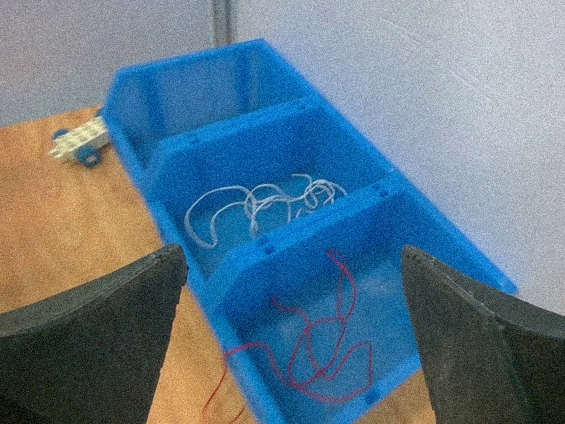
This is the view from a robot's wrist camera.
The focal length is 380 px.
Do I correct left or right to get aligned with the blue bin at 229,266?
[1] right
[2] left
[2] left
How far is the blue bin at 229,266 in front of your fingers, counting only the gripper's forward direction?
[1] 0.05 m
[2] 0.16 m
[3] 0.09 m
[3] 0.09 m
